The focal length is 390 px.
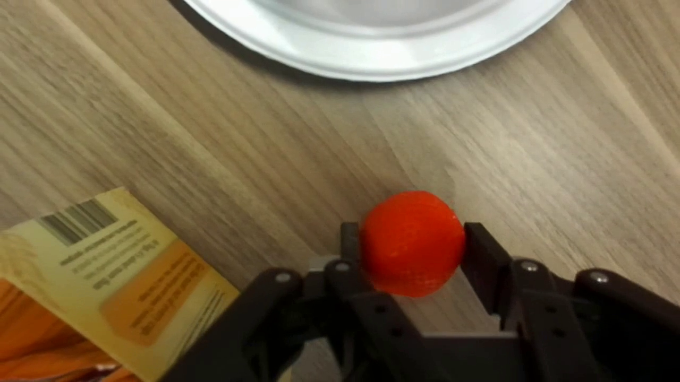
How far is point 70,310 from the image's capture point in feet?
0.363

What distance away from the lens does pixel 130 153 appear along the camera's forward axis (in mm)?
174

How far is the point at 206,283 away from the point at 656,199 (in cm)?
21.9

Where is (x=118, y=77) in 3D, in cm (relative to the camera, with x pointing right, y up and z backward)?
(-9.6, 5.0, -16.7)

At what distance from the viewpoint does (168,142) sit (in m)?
0.173

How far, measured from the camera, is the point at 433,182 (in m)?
0.184

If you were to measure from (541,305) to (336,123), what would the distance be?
0.111m

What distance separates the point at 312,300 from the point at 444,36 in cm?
11.5

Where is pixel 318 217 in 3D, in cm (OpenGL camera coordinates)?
(-1.1, -1.1, -18.4)

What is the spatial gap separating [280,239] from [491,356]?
11.6cm

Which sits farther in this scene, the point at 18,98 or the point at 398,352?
the point at 18,98

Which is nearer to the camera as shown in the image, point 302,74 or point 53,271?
point 53,271

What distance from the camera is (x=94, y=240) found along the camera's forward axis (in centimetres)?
14.0

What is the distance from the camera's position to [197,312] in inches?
6.06

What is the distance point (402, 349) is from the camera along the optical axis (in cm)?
8.1

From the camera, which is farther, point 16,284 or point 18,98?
point 18,98

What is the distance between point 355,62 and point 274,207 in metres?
0.074

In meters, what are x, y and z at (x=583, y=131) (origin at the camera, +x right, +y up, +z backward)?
(0.113, 0.029, -0.183)

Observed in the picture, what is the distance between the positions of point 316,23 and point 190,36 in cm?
5.5

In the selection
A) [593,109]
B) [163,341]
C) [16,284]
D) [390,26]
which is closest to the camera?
[16,284]

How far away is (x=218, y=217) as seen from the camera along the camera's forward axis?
7.15 inches

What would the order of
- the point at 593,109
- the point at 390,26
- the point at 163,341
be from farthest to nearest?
the point at 593,109 > the point at 390,26 > the point at 163,341

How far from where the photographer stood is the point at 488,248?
0.141 metres
